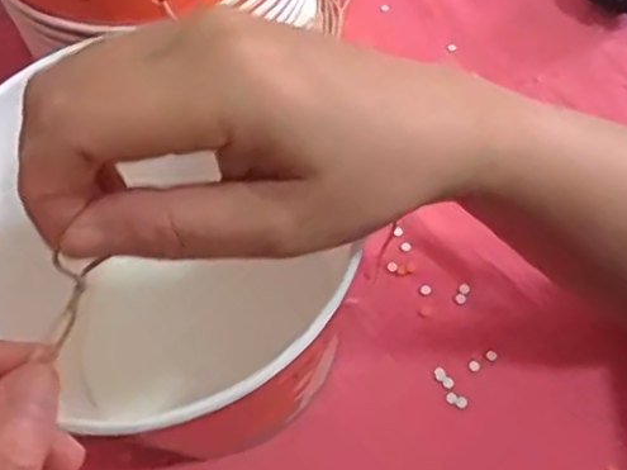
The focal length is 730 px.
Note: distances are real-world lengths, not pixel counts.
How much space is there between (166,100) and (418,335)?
0.245 m

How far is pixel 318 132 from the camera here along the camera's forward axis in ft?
0.589

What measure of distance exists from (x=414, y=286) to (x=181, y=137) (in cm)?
24.3

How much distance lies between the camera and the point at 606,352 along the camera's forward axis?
0.361m

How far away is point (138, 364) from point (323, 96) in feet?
0.771

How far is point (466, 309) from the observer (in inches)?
15.03

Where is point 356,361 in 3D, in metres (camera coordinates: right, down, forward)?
(0.022, 0.063, 0.373)

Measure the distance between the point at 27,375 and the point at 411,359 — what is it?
0.705 ft

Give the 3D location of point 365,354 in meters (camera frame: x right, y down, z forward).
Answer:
(0.027, 0.060, 0.375)

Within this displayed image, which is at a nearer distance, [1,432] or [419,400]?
[1,432]

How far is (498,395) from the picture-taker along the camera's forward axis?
1.190 ft

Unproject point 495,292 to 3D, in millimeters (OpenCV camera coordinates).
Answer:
(96, 30, 381)

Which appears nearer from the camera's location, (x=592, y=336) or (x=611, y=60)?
(x=592, y=336)

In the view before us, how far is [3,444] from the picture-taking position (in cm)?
18.7

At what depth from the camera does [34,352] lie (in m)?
0.205

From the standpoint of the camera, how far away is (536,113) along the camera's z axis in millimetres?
242

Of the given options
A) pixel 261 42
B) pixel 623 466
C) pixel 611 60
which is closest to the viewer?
pixel 261 42

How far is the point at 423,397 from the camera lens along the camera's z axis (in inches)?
14.34

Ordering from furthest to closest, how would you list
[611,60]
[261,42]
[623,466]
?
[611,60] → [623,466] → [261,42]

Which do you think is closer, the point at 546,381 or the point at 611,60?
the point at 546,381

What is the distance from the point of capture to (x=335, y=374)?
37.0 centimetres

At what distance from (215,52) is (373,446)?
241 millimetres
